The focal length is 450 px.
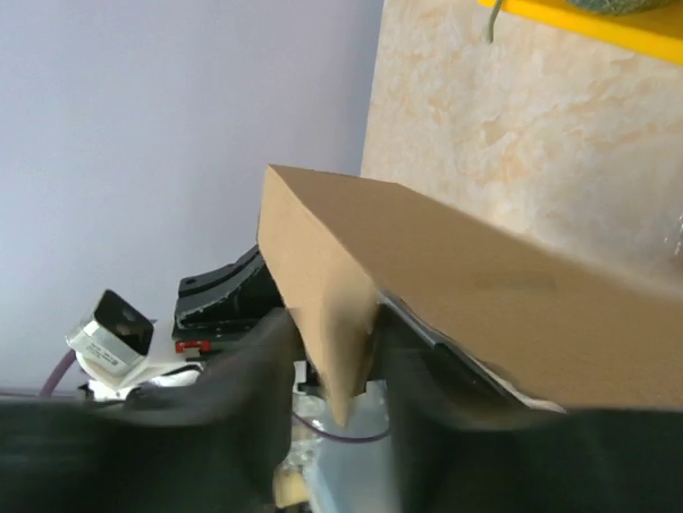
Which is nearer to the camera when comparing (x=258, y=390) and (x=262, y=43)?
(x=258, y=390)

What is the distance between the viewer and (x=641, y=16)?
27.3 centimetres

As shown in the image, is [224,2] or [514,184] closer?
[514,184]

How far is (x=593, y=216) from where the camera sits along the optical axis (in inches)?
13.84

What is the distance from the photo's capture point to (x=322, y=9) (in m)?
0.722

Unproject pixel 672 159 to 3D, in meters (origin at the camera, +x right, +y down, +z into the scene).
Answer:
(0.225, -0.066, 0.295)

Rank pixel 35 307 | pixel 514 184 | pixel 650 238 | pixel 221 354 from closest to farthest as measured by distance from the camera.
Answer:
pixel 221 354 < pixel 650 238 < pixel 514 184 < pixel 35 307

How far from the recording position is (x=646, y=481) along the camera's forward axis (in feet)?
0.099

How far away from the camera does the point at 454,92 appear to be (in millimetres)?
524

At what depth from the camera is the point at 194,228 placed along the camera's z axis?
0.772 metres

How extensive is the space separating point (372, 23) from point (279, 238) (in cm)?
65.2

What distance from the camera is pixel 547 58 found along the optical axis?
1.293ft

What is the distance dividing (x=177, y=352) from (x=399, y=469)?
195 mm

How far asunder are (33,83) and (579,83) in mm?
694

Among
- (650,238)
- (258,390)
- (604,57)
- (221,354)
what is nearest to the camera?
(258,390)

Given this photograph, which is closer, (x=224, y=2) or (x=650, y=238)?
(x=650, y=238)

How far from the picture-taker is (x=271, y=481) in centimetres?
10.9

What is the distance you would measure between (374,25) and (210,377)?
79.3cm

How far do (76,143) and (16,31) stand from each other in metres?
0.157

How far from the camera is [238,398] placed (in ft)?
0.250

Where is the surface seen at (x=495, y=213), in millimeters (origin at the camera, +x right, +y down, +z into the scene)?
(160, -44, 458)

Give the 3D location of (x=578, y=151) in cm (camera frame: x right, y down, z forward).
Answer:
(19.7, -8.8, 36.5)

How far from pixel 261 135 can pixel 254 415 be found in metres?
0.721
